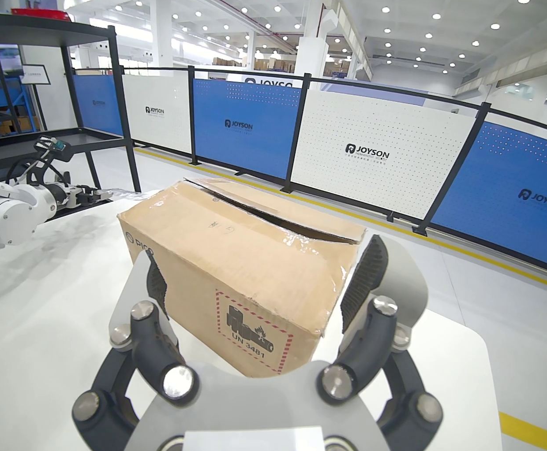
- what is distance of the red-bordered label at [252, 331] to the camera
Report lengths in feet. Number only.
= 0.8
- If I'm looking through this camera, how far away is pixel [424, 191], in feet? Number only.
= 6.7
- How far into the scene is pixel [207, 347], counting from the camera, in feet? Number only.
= 1.1
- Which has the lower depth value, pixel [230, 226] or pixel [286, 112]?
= pixel [230, 226]
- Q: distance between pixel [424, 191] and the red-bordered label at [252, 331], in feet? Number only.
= 7.7
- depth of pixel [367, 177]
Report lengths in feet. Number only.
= 7.3
